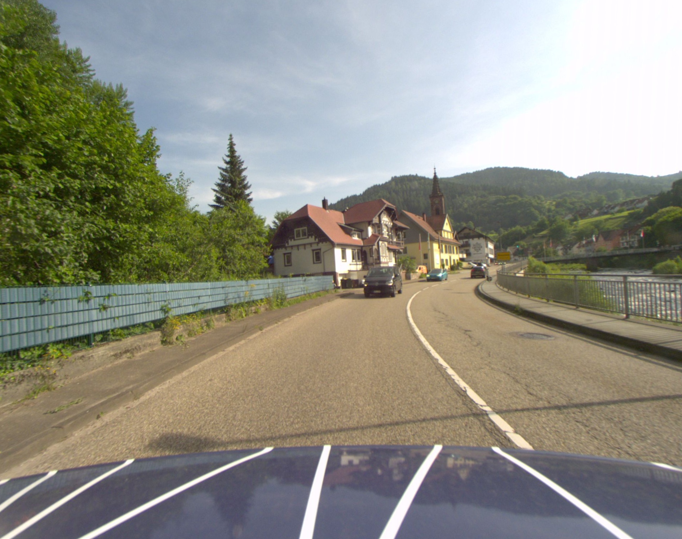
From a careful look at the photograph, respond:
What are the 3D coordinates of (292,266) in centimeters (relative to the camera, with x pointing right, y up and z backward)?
(-556, 35, -3760)

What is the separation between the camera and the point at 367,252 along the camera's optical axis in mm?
40952

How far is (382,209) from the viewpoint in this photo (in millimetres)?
41030

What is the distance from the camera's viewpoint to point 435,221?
78.1 meters

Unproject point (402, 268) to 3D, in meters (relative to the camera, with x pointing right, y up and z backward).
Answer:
(8.96, 0.17, -48.62)

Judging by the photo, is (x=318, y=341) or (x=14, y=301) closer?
(x=14, y=301)

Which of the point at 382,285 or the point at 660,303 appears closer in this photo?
the point at 660,303

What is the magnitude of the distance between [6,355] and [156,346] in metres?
2.91

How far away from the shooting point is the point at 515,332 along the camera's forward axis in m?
9.64

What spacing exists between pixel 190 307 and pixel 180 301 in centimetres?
48

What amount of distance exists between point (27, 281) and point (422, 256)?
67.7m

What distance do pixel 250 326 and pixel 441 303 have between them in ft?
34.6

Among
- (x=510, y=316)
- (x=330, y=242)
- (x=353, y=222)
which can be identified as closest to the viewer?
(x=510, y=316)

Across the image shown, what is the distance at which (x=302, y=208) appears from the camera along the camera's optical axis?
37.9 meters

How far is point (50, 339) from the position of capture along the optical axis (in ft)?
14.8

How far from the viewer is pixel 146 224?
8118 mm

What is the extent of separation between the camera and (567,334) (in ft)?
30.2

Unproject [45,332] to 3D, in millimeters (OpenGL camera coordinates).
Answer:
(-4156, -888, -4413)

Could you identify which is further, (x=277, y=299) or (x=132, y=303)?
(x=277, y=299)

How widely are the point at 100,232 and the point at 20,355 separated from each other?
2482mm

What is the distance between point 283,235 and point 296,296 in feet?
71.8

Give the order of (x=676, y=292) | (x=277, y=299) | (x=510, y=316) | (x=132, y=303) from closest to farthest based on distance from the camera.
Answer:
(x=132, y=303) < (x=676, y=292) < (x=510, y=316) < (x=277, y=299)

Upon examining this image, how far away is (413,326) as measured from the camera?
10.2m
